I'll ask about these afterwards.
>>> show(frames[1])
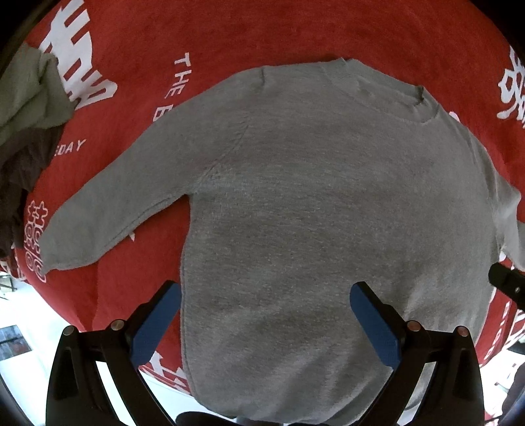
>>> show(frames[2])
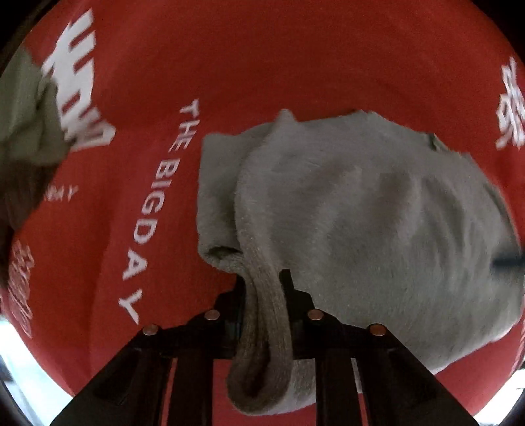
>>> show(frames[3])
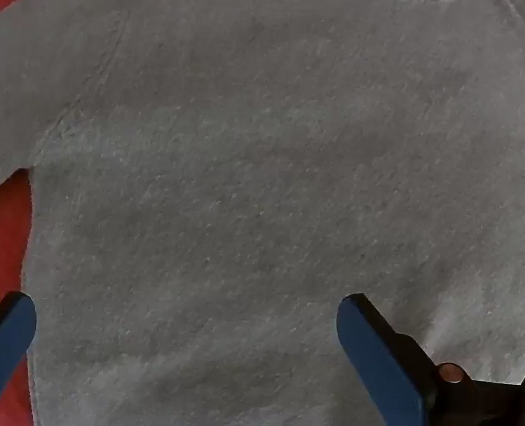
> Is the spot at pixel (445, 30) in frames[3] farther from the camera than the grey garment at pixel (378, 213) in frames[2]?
yep
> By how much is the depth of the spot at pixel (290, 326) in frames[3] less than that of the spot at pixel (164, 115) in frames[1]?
4.2 cm
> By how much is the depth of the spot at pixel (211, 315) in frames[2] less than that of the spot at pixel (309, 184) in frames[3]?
8.4 cm
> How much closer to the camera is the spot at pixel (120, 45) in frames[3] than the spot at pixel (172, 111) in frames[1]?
4.1 cm
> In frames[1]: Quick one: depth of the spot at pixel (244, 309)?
approx. 15.6 cm
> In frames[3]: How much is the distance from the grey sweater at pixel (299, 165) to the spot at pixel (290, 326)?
approx. 7.2 cm
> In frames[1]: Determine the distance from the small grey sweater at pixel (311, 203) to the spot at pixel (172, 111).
approx. 19.4 cm
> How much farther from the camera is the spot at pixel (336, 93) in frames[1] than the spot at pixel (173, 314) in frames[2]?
3.1 cm
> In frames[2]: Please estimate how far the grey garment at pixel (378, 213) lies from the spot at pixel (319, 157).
approx. 7.2 cm
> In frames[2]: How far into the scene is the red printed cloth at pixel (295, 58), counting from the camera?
approx. 18.0 cm
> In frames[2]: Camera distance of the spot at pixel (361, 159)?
approx. 17.9 cm
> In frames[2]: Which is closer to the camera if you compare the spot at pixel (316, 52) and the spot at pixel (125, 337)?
the spot at pixel (125, 337)
